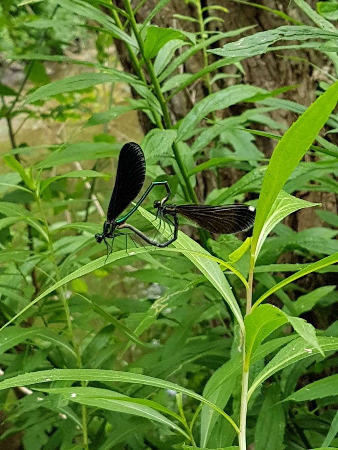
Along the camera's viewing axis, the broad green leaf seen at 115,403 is 9 inches out.
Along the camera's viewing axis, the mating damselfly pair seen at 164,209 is 10 inches out.
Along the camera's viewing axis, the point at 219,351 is 13 inches out.
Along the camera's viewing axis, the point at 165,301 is 12 inches out.
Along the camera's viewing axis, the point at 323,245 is 13 inches out.
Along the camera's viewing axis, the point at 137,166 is 10 inches out.
